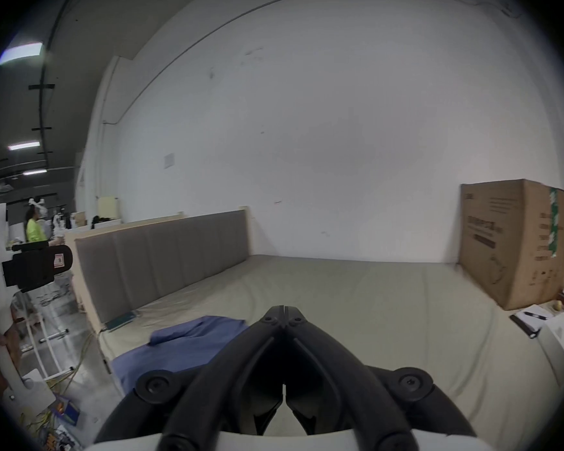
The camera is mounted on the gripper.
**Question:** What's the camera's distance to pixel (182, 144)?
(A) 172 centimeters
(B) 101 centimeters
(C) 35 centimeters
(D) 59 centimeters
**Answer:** A

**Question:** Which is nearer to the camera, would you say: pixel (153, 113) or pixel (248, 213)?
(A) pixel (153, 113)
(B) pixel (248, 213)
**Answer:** B

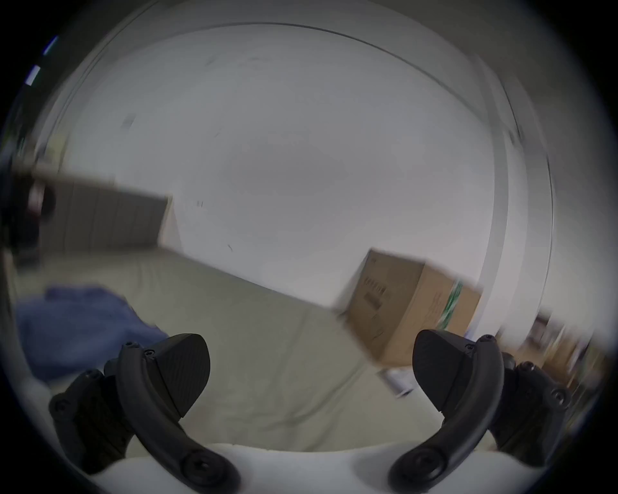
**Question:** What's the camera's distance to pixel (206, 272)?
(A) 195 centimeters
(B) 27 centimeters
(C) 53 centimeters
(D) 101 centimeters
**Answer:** D

